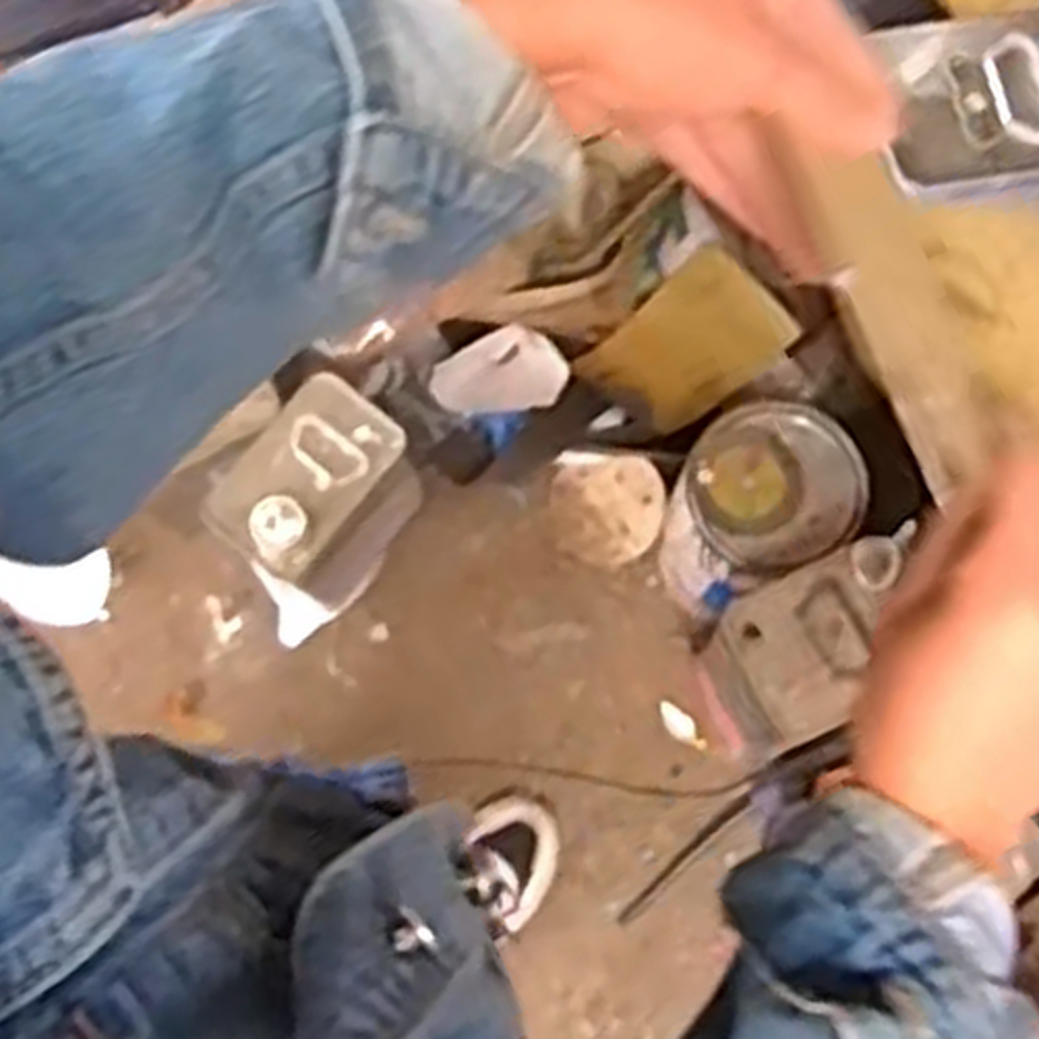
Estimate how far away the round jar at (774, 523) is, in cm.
142.9
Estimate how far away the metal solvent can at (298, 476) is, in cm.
139.8
